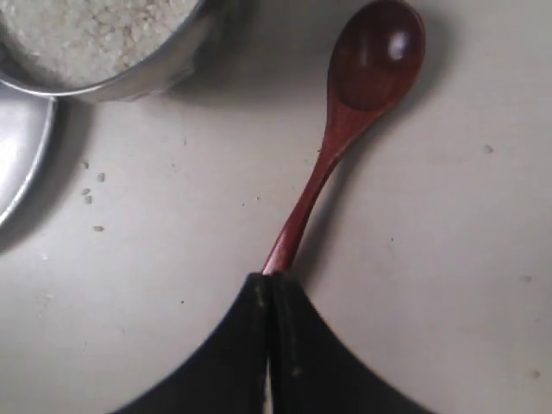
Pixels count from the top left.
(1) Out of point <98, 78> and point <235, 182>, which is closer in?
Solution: point <98, 78>
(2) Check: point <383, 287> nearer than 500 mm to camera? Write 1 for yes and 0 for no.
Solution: 1
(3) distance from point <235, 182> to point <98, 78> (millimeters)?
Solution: 78 mm
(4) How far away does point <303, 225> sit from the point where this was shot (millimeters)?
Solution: 196 mm
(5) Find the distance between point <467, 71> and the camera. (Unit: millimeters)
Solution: 192 mm
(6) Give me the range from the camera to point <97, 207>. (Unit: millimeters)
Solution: 238 mm
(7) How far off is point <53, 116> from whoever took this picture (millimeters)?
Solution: 239 mm
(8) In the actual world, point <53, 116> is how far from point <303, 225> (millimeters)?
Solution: 154 mm
